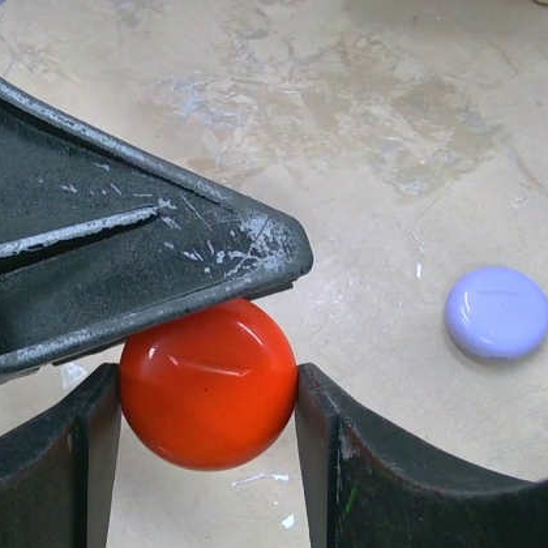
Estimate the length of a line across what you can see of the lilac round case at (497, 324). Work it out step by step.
Physical size ≈ 4.9 cm
Edge pixels: (497, 266), (497, 358)
Apparent size = 358 - 266 = 92 px
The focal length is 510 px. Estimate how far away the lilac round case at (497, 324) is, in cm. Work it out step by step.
Depth = focal length × physical size / apparent size = 510 × 4.9 / 92 = 27.2 cm
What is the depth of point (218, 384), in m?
0.132
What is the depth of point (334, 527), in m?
0.100
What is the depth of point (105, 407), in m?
0.120
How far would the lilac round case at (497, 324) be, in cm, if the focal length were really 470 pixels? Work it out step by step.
Depth = focal length × physical size / apparent size = 470 × 4.9 / 92 = 25.0 cm
